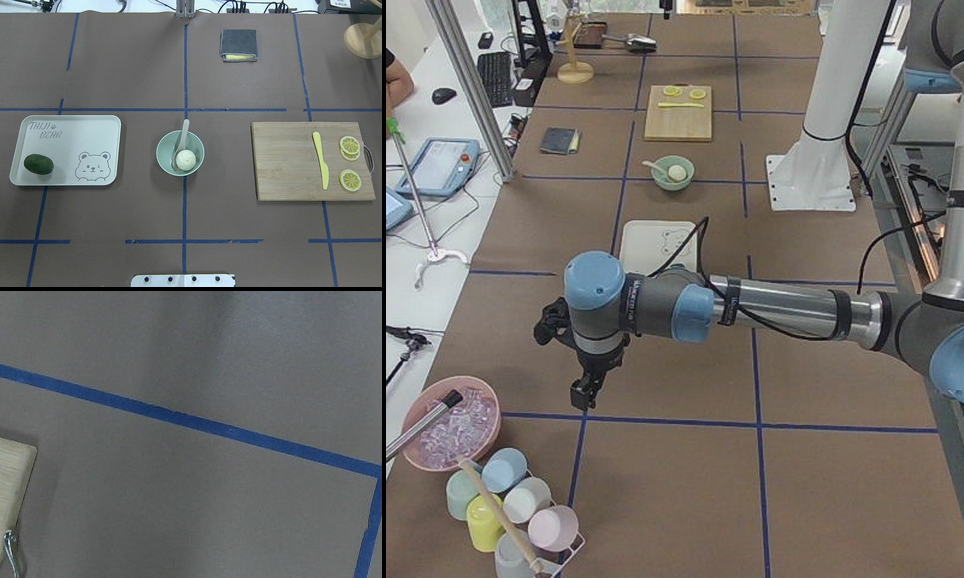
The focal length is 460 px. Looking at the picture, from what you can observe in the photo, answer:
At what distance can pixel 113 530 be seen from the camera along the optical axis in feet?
1.163

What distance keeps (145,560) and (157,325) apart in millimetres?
180

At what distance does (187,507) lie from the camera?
0.353m

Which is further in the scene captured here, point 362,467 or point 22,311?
point 22,311

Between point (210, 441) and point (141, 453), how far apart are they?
0.054m

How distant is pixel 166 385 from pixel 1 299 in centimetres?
14.6

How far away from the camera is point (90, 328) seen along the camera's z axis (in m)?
0.367

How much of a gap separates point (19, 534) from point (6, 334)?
0.504 ft

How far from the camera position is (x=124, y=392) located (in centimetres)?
36.2

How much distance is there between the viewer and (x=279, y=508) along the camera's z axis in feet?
1.146

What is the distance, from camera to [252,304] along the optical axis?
0.362 m

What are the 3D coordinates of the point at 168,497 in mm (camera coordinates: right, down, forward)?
(-17, 49, 354)

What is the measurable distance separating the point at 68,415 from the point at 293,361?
0.178 meters

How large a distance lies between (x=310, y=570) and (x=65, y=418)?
220mm

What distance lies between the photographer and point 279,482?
1.151ft

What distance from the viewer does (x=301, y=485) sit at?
1.147 ft

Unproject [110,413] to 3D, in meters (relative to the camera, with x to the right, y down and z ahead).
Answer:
(-0.061, -0.016, 0.361)

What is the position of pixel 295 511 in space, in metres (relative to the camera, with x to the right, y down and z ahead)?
(0.079, 0.059, 0.348)

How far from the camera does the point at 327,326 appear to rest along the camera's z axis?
35.7cm
